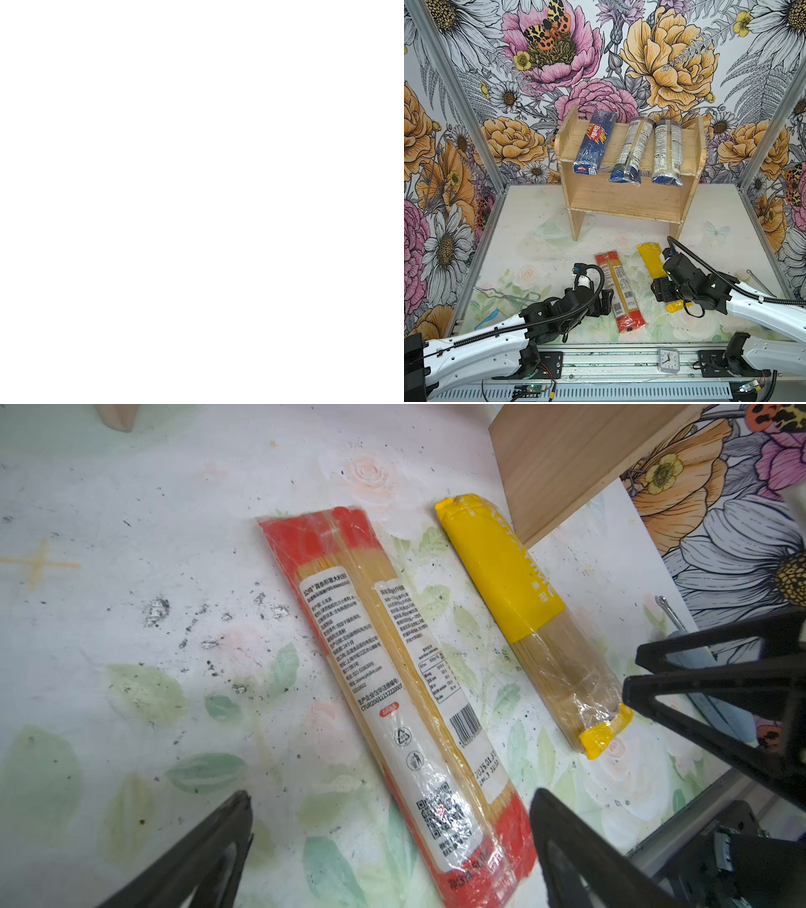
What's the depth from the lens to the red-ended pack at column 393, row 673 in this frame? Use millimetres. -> 186 mm.
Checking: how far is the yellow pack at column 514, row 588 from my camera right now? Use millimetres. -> 273 mm.
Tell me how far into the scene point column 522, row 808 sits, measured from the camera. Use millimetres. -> 202 mm.
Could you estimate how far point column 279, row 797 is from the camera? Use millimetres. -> 167 mm.
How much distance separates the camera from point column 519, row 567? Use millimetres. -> 281 mm.
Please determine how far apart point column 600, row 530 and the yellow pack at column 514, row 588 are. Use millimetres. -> 302 mm.
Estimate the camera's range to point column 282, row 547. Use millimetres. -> 192 mm.
